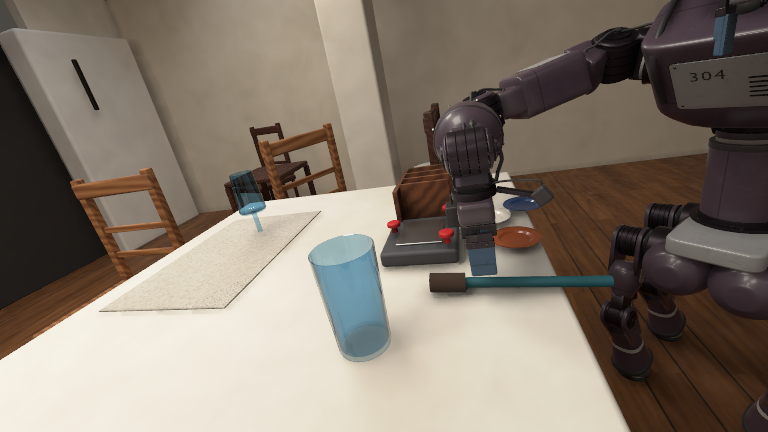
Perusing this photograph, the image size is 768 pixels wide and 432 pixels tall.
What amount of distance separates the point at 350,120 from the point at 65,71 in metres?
2.72

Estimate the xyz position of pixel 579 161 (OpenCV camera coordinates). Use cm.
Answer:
(192.4, -53.6, 331.2)

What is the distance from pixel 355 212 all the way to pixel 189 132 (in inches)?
153.45

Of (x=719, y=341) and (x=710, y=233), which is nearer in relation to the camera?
(x=710, y=233)

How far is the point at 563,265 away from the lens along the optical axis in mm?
1875

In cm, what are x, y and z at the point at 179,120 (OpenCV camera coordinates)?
(-245.6, -114.7, 404.1)

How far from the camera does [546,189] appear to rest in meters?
0.49

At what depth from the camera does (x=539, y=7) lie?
9.519 feet

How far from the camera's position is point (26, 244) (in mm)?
2964

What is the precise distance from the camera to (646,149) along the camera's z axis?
10.345 feet

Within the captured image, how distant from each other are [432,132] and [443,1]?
2.27 metres

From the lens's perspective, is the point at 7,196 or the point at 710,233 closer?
the point at 710,233

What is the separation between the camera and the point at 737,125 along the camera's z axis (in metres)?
0.76

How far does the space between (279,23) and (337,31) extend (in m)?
1.36

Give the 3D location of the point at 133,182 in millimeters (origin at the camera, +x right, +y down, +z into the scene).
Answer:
(-1063, -142, 1428)

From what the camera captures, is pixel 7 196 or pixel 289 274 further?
pixel 7 196

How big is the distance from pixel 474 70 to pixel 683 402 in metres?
2.90

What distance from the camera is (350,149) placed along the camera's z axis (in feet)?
8.96

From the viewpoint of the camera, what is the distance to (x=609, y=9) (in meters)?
2.81

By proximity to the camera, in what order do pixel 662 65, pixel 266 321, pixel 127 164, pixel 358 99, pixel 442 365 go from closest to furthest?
pixel 442 365, pixel 266 321, pixel 662 65, pixel 358 99, pixel 127 164

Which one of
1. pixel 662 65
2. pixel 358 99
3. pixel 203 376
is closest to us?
pixel 203 376

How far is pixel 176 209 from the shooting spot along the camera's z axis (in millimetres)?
4057

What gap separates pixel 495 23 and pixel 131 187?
10.032 feet
